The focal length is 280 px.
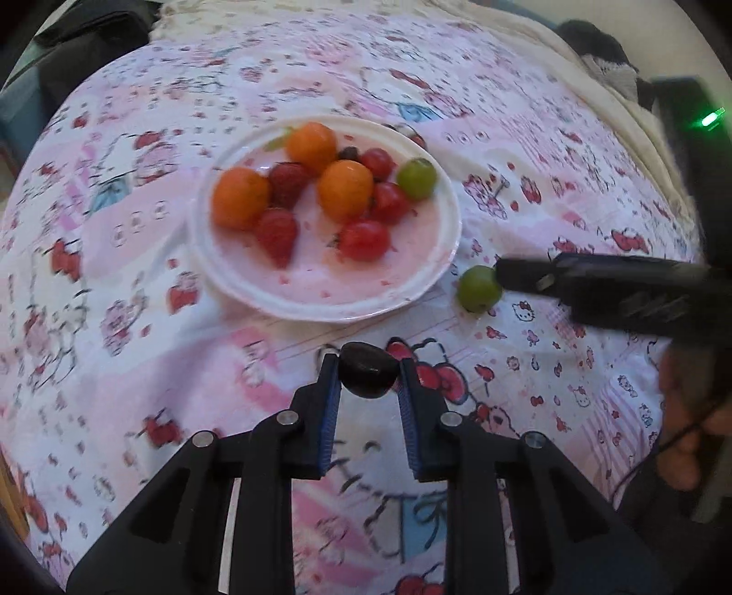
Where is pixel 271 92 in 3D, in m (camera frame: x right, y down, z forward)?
(-0.115, -0.239, 0.258)

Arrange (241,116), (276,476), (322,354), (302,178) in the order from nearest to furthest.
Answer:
(276,476) → (322,354) → (302,178) → (241,116)

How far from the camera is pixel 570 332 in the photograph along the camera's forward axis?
180 mm

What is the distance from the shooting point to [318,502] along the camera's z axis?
0.112 meters

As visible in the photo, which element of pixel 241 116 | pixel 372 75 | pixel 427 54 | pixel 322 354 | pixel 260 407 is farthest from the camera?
pixel 427 54

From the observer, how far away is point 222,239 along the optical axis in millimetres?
170

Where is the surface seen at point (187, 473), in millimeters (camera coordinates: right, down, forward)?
(-46, 46, 50)

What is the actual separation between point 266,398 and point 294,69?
391 mm

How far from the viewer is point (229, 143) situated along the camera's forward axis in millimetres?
205

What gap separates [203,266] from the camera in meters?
0.145

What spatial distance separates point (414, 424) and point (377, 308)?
0.280 feet

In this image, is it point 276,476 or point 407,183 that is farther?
point 407,183

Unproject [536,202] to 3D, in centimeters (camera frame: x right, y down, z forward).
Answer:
(17.4, -9.4, 24.3)

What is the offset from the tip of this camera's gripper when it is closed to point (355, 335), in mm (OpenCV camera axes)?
(-7, -10, 38)

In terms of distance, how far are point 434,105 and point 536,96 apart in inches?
12.38

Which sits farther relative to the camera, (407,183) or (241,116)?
(241,116)

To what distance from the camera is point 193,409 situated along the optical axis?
0.129 metres

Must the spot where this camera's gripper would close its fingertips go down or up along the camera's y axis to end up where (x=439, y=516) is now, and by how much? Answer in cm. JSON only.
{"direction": "down", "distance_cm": 8.3}

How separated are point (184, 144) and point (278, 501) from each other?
28.3 cm

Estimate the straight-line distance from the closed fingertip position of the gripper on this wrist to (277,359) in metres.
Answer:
0.056

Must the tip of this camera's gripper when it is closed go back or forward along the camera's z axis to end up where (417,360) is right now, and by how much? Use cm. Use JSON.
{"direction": "forward", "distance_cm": 3.9}

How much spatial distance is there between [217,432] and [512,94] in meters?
0.559

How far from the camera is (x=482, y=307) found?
7.09 inches

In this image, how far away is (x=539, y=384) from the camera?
6.26 inches

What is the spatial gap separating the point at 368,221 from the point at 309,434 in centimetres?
14.6

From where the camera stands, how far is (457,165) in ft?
0.774

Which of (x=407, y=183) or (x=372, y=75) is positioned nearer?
(x=407, y=183)
